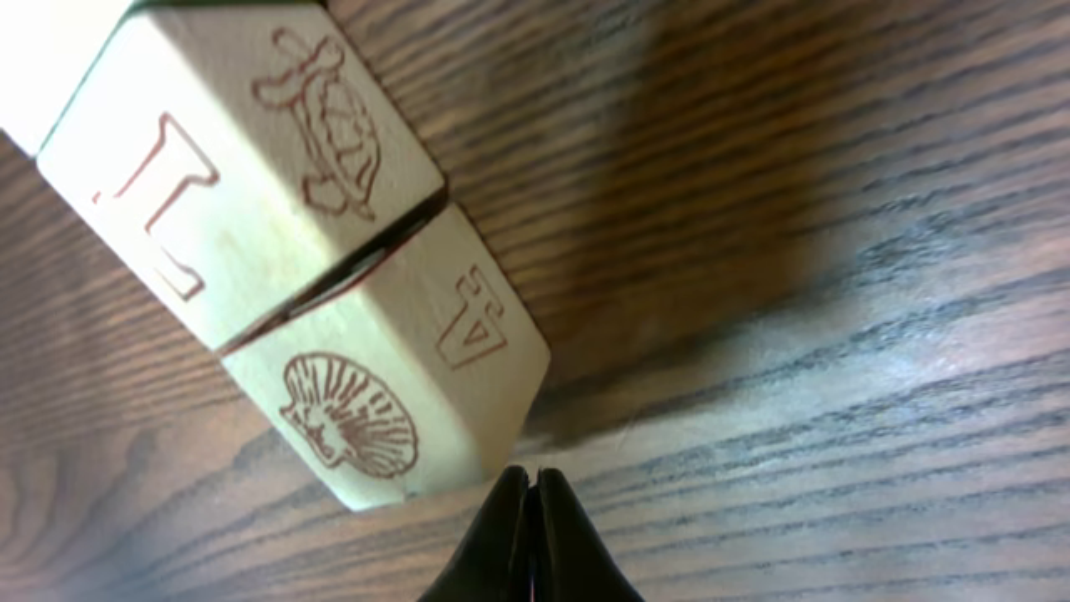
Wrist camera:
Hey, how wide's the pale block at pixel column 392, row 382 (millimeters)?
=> 39
